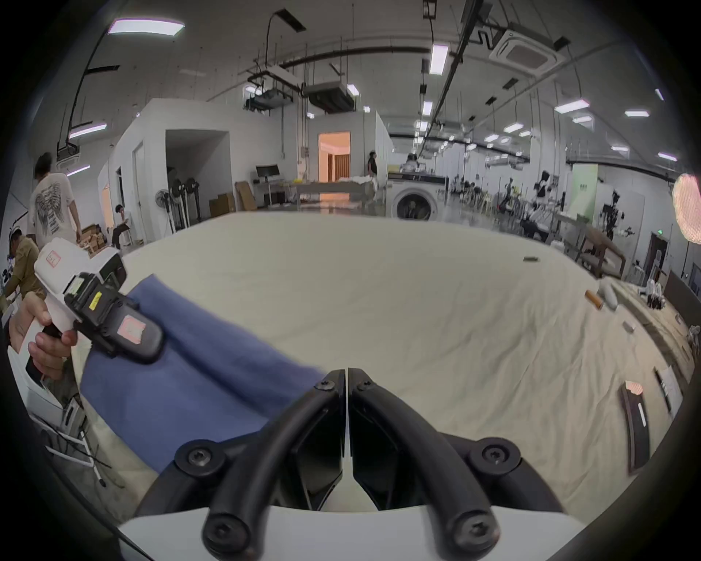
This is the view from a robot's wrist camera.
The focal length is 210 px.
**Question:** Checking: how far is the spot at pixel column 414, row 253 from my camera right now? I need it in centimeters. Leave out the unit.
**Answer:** 53.6

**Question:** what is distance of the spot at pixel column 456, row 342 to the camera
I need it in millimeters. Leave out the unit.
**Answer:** 251

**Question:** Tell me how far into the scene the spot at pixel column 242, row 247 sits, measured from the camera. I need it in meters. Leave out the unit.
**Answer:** 0.599

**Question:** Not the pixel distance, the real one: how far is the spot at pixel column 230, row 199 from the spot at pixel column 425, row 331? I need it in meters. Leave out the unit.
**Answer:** 5.939

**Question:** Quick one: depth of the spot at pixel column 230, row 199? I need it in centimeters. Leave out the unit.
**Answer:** 466.0

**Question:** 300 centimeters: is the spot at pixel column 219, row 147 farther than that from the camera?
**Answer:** yes

